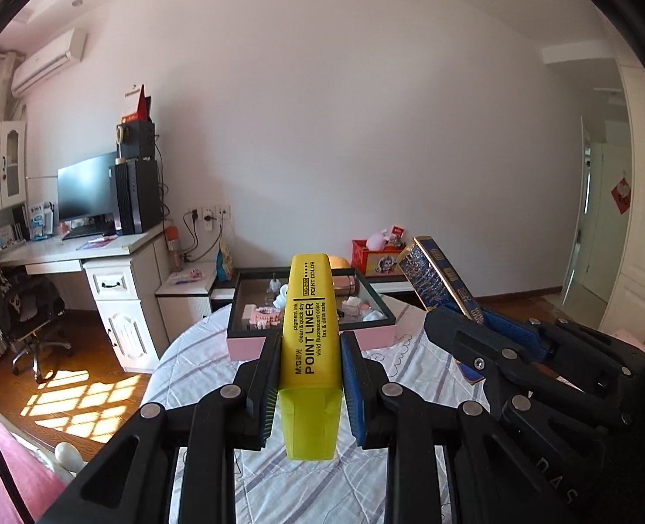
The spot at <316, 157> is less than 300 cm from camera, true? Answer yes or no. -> Yes.
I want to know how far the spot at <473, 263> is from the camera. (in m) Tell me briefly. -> The depth of the spot at <473, 263> is 1.862 m.
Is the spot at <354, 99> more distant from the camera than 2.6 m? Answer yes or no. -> No.
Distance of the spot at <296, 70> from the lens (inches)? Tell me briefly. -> The spot at <296, 70> sits 49.2 in from the camera.
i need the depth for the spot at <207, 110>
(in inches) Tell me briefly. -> The depth of the spot at <207, 110> is 48.6 in.
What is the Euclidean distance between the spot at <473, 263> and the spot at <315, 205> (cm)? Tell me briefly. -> distance from the spot at <473, 263> to the spot at <315, 205> is roughly 130.4 cm
